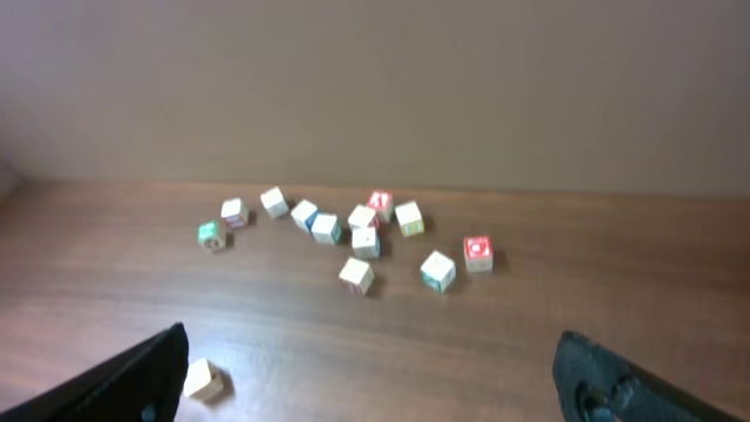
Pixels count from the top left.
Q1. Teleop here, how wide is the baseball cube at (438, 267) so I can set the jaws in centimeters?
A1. Side to side, the width of the baseball cube at (438, 267) is about 3.9 cm.

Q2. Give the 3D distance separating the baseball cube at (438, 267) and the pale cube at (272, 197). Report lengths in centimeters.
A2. Taking depth into account, the baseball cube at (438, 267) and the pale cube at (272, 197) are 28.2 cm apart.

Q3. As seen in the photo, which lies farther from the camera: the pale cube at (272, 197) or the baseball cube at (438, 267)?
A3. Seen from the camera, of the pale cube at (272, 197) and the baseball cube at (438, 267) the further one is the pale cube.

